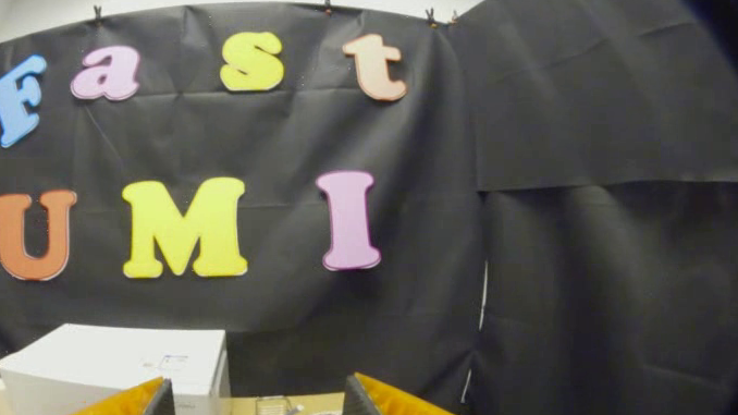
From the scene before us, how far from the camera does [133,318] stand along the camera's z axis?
2.512 ft

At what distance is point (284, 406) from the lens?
0.62 meters

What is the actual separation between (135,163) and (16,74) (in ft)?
2.02

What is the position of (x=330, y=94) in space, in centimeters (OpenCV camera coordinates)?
(-9.5, -38.8, 100.7)

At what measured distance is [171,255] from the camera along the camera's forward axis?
0.84 metres

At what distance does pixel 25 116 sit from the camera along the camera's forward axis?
64.9 cm

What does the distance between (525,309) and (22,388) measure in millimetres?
1152

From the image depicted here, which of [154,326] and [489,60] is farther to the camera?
[489,60]

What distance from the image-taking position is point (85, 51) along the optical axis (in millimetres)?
754

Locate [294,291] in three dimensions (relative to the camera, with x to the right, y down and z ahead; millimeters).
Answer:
(-197, 258, 904)

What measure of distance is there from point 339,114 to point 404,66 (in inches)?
13.16

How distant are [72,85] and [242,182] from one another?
0.68 meters

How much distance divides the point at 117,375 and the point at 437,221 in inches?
36.16

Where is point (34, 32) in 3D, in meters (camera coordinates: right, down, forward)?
(-1.061, -0.806, 0.648)

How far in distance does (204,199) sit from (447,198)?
0.71 meters

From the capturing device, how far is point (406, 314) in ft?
3.25

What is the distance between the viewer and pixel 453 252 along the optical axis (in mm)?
1033

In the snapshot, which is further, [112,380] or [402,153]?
[402,153]

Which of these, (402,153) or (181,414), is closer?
(181,414)

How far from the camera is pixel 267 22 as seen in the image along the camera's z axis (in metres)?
0.98

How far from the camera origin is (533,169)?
33.28 inches
